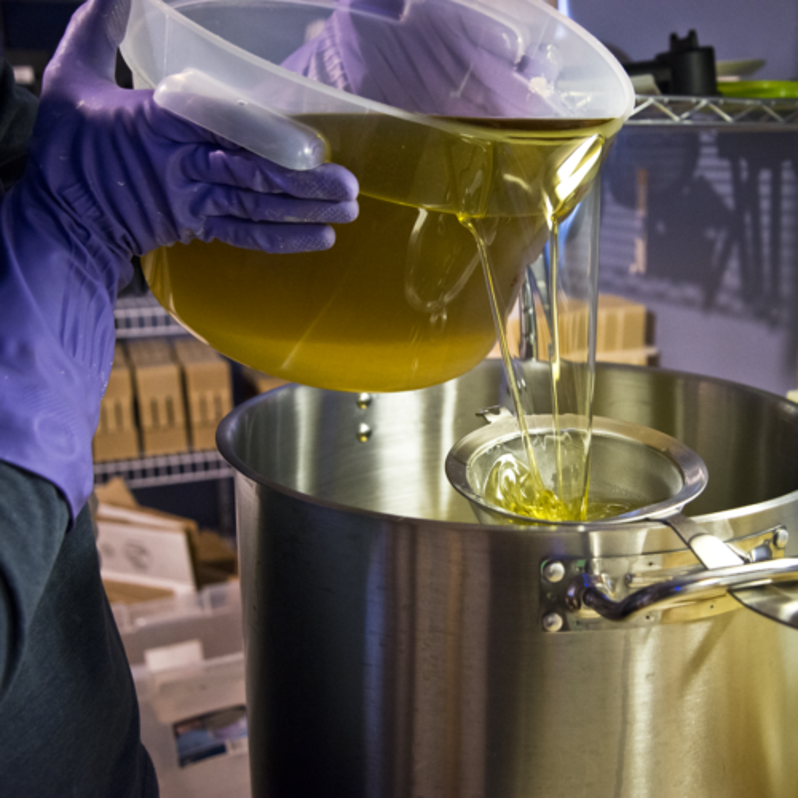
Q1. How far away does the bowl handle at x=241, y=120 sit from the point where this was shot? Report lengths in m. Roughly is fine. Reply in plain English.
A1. The z-distance from the camera to the bowl handle at x=241, y=120 is 0.69 m.

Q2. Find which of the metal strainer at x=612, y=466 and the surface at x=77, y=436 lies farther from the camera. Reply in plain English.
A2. Comparing the surface at x=77, y=436 and the metal strainer at x=612, y=466, the more distant object is the metal strainer at x=612, y=466.

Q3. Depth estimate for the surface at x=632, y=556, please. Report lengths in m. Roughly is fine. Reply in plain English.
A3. Looking through the camera, the surface at x=632, y=556 is about 0.72 m away.

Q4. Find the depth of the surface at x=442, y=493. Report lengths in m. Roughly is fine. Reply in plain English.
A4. From the viewpoint of this photo, the surface at x=442, y=493 is 1.07 m away.

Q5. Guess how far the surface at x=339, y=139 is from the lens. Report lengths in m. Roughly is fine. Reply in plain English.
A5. The distance from the camera to the surface at x=339, y=139 is 0.71 m.

